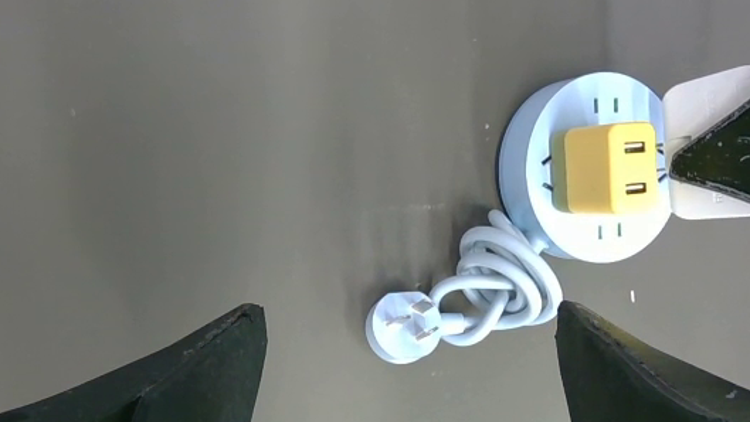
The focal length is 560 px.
remaining stroke from the gripper tips to the yellow plug ... 10.5 centimeters
the yellow plug left-right relation to gripper ... right
